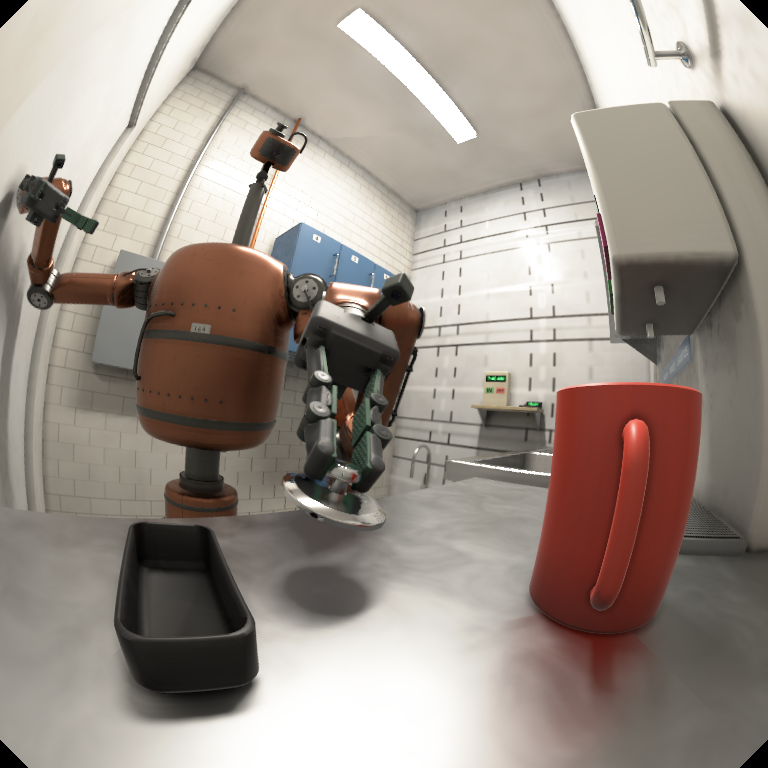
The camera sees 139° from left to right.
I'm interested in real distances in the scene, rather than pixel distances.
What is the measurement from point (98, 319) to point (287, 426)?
48.36 inches

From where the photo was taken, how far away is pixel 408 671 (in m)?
0.091

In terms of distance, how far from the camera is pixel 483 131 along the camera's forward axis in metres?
1.653

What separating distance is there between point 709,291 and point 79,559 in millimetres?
610

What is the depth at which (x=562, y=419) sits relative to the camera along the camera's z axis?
0.153 m

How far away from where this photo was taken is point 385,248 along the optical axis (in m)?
2.477

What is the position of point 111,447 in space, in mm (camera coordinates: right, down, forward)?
(-1261, 294, 1055)

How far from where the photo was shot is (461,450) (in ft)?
7.160

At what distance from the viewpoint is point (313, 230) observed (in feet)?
5.177

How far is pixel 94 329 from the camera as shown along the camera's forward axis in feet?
3.239

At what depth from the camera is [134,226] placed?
1.071 metres

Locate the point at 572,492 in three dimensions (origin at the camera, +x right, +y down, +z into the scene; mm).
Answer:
(95, 55, 133)

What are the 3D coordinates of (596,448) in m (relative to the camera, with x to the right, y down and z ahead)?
(0.101, 0.031, 0.125)

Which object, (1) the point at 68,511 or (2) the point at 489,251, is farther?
(2) the point at 489,251

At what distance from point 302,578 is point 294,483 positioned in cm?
6.2

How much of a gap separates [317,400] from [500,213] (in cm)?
263.8

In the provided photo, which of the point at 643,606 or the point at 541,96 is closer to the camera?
the point at 643,606

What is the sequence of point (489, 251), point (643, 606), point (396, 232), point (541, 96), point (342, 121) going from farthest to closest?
point (396, 232) > point (489, 251) > point (342, 121) > point (541, 96) > point (643, 606)

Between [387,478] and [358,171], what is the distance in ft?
8.473

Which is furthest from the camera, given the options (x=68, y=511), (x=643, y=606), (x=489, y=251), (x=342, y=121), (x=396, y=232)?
(x=396, y=232)

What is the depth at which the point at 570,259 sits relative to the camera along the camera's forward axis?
1.806m

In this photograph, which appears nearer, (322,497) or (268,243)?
(322,497)

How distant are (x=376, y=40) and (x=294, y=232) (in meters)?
1.272
